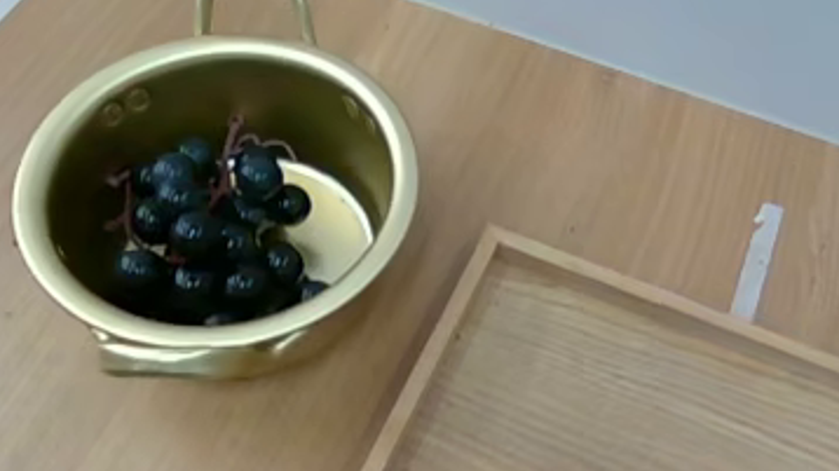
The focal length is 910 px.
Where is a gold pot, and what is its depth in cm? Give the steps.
Location: (301, 94)
Edges: (79, 319), (364, 74)
Apparent size = √((364 − 79)² + (319 − 74)²) = 376 px
Physical size ≈ 16.5 cm
Depth = focal length × physical size / apparent size = 910 × 16.5 / 376 = 39.9 cm
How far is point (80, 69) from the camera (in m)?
0.500
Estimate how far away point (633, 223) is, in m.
0.477
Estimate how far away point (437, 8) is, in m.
0.546
